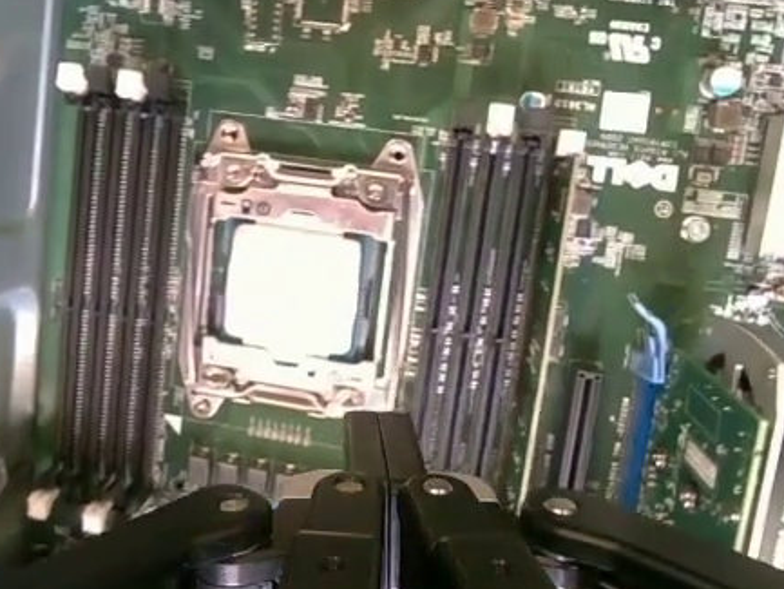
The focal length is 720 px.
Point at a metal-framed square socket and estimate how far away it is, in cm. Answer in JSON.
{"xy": [296, 182], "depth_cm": 23.0}
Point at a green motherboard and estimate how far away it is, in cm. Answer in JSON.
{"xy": [504, 46], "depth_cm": 22.0}
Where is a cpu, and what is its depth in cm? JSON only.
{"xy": [288, 287], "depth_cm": 23.1}
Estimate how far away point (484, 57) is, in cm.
22.1
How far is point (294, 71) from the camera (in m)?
0.232
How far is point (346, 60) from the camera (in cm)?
22.8
